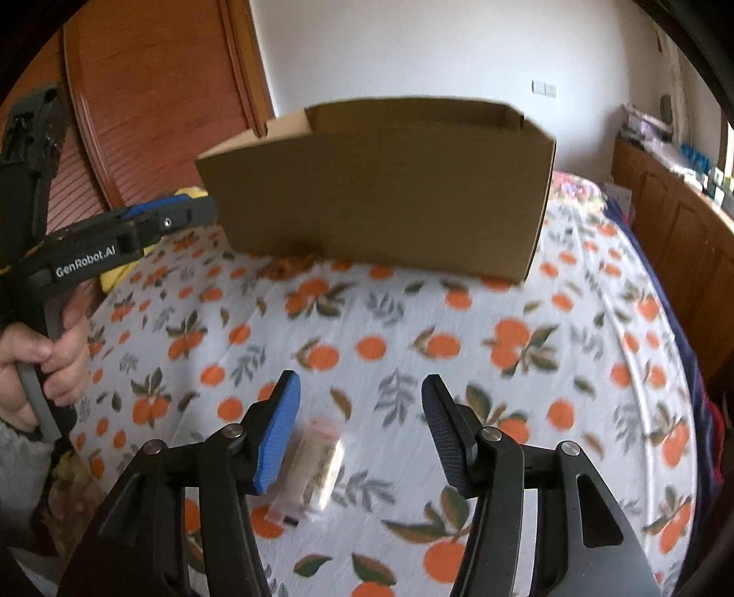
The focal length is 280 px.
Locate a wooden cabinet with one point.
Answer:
(679, 220)

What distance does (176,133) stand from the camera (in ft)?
2.146

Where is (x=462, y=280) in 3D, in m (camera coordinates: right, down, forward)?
(0.084, -0.019, 0.220)

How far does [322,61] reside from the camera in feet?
4.680

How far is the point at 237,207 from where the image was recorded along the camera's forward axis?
24.4cm

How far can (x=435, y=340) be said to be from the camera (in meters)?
0.185

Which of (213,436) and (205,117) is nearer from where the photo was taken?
(213,436)

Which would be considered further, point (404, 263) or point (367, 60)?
point (367, 60)

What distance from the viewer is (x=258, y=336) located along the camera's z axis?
20.9 centimetres

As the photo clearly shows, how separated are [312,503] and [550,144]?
9.35 inches

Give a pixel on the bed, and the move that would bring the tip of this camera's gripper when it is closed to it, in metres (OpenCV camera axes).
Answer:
[413, 330], offset (0.036, -0.018, 0.064)

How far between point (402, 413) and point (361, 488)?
0.163ft

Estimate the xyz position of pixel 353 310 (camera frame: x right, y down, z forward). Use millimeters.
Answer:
(-4, 5, 214)

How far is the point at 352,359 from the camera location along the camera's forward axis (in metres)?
0.184

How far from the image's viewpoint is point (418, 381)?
0.543ft

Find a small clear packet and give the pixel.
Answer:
(316,464)

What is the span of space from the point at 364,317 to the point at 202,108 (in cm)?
103.2

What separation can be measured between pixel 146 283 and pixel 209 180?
0.598 feet

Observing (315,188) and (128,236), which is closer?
(128,236)

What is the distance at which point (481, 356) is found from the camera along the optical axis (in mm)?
170
